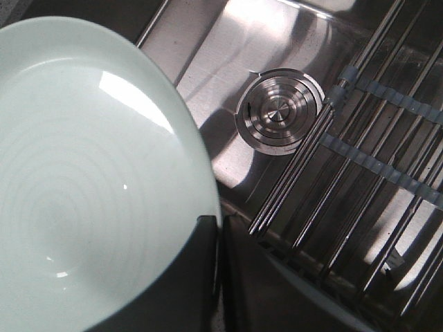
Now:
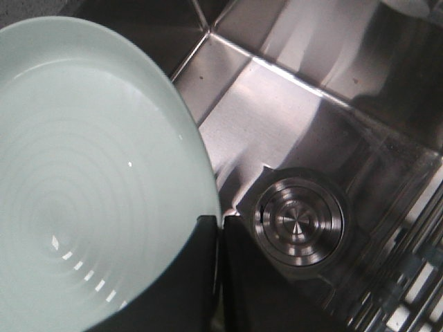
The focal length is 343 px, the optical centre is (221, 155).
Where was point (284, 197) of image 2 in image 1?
[267, 94]
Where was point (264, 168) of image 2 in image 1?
[249, 73]
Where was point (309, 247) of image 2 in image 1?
[289, 131]
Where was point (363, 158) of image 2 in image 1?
[332, 53]
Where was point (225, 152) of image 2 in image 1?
[215, 63]
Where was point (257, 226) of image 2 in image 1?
[246, 121]
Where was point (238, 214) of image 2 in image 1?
[229, 112]
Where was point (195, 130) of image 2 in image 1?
moved
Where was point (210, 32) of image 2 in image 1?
out of view
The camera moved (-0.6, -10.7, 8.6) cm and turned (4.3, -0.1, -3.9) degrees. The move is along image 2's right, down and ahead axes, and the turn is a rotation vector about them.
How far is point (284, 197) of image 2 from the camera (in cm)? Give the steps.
In image 1: (267, 94)
Lens distortion: small
Without the rotation = (267, 94) rotated by (-4.3, 0.1, 3.9) degrees = (270, 123)
Parallax in y = 123 − 197 = -74 px
Pixels from centre = 123 − 155 = -32 px
Depth = (focal length × move down − pixels from centre × move ahead) ÷ parallax = (343 × (-10.7) − (-32) × 8.6) ÷ (-74) = (-3670.1 − (-275.2)) ÷ (-74) = -3394.9 ÷ (-74) = 45.9 cm
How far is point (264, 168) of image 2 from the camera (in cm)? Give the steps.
In image 1: (249, 73)
Lens distortion: small
Without the rotation = (249, 73) rotated by (-4.3, 0.1, 3.9) degrees = (254, 102)
Parallax in y = 102 − 168 = -66 px
Pixels from centre = 102 − 155 = -53 px
Depth = (focal length × move down − pixels from centre × move ahead) ÷ parallax = (343 × (-10.7) − (-53) × 8.6) ÷ (-66) = (-3670.1 − (-455.8)) ÷ (-66) = -3214.3 ÷ (-66) = 48.7 cm
